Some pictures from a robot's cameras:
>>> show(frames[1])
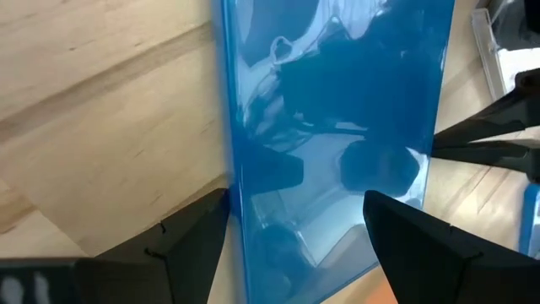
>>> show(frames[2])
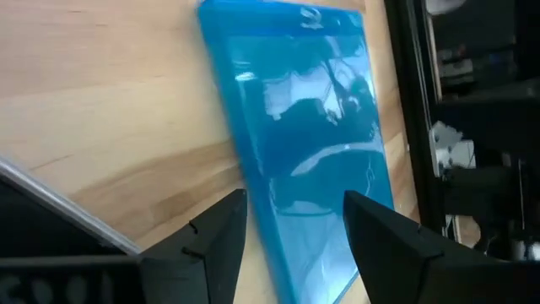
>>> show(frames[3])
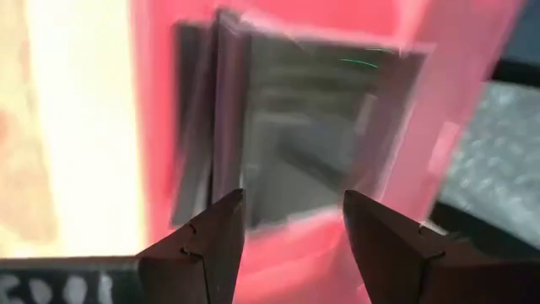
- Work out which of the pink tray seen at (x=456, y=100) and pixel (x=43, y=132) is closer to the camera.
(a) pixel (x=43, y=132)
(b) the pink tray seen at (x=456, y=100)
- a
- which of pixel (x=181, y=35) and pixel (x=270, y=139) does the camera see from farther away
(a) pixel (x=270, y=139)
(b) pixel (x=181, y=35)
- a
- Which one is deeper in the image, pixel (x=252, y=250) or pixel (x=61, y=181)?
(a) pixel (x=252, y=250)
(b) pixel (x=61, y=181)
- a
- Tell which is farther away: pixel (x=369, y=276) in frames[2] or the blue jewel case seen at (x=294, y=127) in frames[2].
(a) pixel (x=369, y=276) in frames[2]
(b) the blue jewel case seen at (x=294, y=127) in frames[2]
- b
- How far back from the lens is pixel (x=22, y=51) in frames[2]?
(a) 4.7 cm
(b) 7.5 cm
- b
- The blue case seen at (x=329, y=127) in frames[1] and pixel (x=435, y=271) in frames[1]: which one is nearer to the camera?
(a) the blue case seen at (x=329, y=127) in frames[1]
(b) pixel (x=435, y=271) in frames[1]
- b
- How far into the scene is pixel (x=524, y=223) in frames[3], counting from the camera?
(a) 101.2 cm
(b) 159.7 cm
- b
